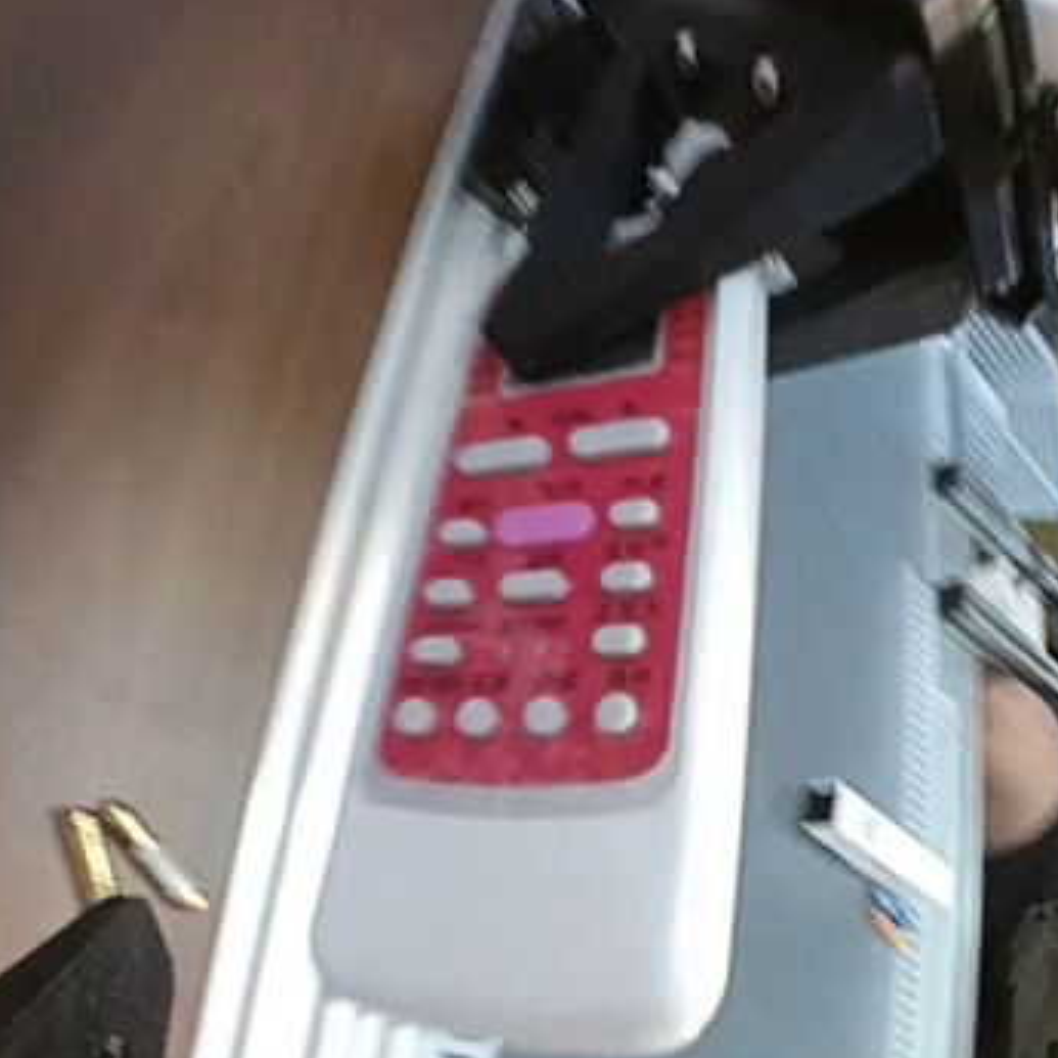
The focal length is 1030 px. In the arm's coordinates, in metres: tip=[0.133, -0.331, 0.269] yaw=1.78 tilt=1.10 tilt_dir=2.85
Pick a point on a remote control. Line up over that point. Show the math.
Remote control: at (529, 897)
Going straight down, the gripper lands at: (434, 963)
Offset right in the picture ≈ 0.007 m
Offset up in the picture ≈ 0.009 m
Picture right, in the arm's axes = (cos(yaw), sin(yaw)) = (cos(1.78), sin(1.78)) = (-0.208, 0.978)
Picture up, in the arm's axes = (-sin(yaw), cos(yaw)) = (-0.978, -0.208)
Move = offset right × picture right + offset up × picture up = 0.007 × (-0.208, 0.978) + 0.009 × (-0.978, -0.208) = (-0.010, 0.005) m
Goal = tip + move = (0.133, -0.331) + (-0.010, 0.005) = (0.123, -0.326) m
Distance to move = √((-0.010)² + 0.005²) = 0.011 m
Lined up before the move (within 0.02 m)? 0.011 < 0.02, so yes
